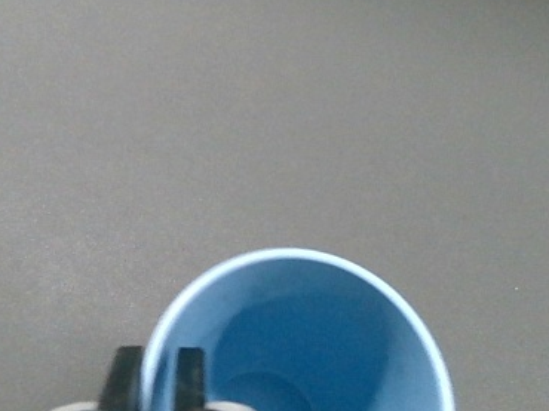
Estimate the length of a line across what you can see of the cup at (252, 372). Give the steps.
True size ~ 7.8 cm
Edge pixels: (142, 375), (446, 367)
Apparent size = sqrt((446 - 142)**2 + (375 - 367)**2) = 304 px
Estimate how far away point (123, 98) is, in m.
0.341
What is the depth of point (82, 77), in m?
0.352
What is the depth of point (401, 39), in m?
0.348
